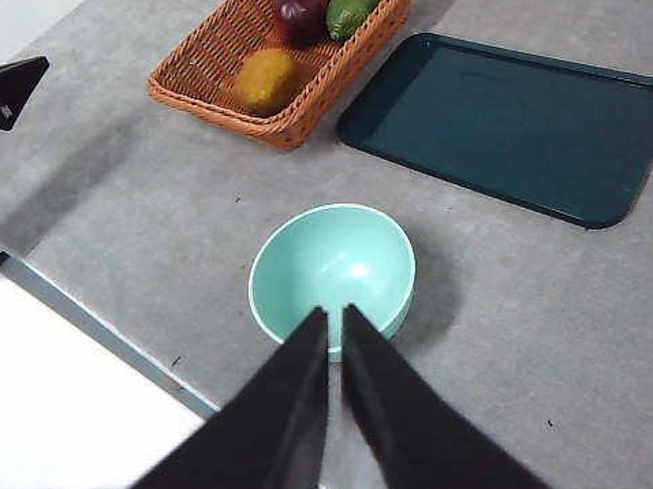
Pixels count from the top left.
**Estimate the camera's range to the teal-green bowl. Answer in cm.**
48.2 centimeters

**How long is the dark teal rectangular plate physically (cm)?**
26.6 centimeters

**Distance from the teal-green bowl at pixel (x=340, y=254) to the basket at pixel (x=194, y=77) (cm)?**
28.4 centimeters

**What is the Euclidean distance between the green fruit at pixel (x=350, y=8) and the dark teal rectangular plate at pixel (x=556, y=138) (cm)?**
24.0 centimeters

